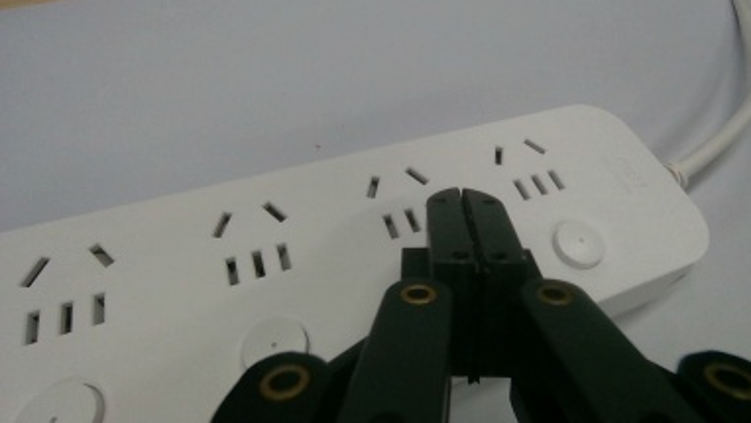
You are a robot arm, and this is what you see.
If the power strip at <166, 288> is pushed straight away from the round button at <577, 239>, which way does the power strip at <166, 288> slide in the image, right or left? left
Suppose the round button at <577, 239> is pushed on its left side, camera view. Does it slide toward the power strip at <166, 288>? no
